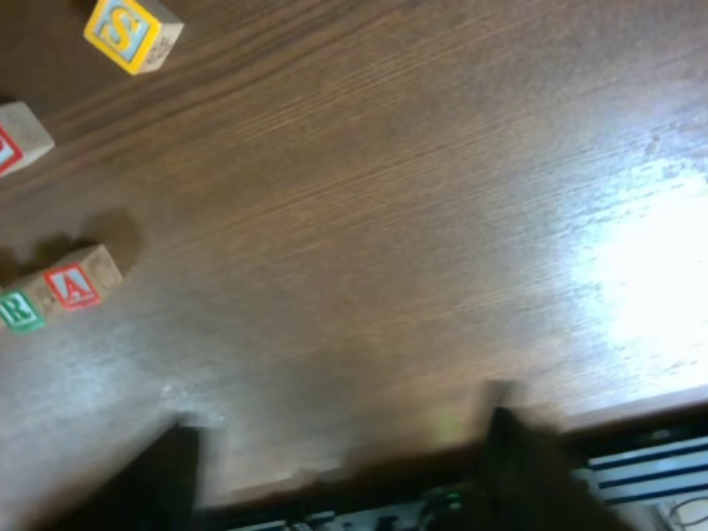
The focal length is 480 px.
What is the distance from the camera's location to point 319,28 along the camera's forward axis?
0.813ft

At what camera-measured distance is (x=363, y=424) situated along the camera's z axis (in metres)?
0.374

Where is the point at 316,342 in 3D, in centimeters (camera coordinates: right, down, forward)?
(-2.7, 5.5, 34.0)

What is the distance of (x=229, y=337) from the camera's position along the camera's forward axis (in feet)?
1.121

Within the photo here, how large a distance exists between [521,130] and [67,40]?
10.13 inches

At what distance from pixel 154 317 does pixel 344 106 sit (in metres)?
0.202

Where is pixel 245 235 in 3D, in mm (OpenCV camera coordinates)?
(-70, -19, 304)

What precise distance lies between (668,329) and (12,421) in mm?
517

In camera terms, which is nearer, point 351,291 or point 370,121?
point 370,121

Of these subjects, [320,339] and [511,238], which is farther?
[320,339]

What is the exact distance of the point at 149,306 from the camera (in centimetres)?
33.3

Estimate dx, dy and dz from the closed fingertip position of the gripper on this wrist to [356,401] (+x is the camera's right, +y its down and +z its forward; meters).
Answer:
(0.009, 0.069, 0.269)

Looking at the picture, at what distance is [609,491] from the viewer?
0.353m

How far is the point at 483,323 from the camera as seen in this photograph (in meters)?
0.326

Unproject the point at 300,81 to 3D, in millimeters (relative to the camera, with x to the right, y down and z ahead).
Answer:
(-30, -101, 260)

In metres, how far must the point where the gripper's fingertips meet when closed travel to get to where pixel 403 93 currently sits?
0.213

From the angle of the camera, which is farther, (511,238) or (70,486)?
(70,486)

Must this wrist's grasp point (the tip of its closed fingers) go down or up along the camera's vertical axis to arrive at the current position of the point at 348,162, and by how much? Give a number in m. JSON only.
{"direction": "up", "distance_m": 0.094}

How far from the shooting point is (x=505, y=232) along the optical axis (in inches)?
11.66

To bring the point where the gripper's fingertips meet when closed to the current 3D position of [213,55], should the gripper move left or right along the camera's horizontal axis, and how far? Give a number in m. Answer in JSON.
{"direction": "left", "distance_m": 0.069}

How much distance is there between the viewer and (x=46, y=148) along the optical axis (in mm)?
276

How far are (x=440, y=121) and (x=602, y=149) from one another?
0.294ft

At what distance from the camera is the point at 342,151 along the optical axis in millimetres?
277

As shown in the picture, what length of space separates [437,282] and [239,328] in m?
0.141

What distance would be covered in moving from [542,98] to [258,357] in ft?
0.811

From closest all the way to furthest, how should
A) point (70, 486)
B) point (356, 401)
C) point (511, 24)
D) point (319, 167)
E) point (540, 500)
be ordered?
point (540, 500), point (511, 24), point (319, 167), point (356, 401), point (70, 486)

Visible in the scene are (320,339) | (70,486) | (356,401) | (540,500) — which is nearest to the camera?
(540,500)
